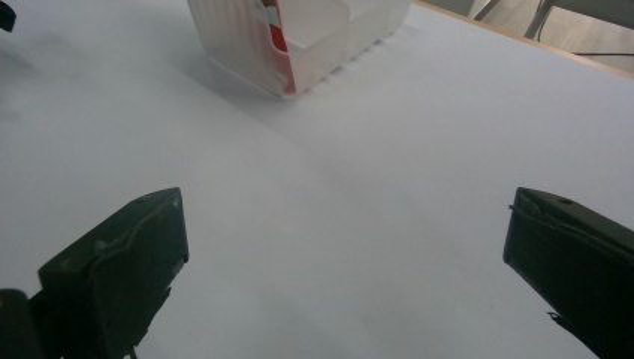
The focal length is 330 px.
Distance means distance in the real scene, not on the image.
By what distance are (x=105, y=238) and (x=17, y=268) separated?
0.649 feet

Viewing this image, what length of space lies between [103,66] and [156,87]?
68 millimetres

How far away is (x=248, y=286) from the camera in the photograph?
193mm

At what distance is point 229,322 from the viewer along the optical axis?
0.179 metres

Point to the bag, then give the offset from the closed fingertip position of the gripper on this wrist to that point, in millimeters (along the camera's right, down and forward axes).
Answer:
(274, 30), offset (-40, -116, 127)

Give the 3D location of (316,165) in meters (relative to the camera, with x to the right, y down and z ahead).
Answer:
(0.000, -0.011, 0.254)

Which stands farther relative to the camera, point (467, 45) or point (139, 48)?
point (467, 45)

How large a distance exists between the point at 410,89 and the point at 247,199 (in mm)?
195

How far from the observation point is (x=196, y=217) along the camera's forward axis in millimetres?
221

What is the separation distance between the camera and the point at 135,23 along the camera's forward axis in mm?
373

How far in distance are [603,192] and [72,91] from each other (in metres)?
0.456

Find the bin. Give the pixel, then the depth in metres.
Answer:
(298, 36), 0.342 metres

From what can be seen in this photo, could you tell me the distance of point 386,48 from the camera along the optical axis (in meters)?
0.361

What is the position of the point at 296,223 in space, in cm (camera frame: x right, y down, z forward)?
(-1.3, 3.0, 22.1)

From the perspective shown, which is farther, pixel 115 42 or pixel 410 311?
pixel 115 42

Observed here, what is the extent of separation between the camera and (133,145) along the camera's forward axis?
258 millimetres

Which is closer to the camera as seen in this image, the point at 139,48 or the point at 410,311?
the point at 410,311

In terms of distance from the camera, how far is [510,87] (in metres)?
0.328

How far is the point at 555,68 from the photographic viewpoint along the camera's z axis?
353 mm
